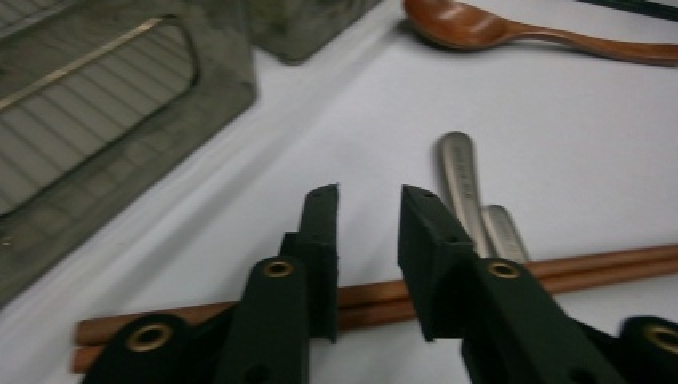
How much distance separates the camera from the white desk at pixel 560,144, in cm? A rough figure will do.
18 cm.

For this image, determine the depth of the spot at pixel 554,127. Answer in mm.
183 mm.

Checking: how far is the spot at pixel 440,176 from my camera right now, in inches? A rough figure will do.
6 in.

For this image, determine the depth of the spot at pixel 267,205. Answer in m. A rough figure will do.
0.15 m.

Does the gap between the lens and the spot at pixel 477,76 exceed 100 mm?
Yes.

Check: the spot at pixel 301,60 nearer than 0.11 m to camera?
No.

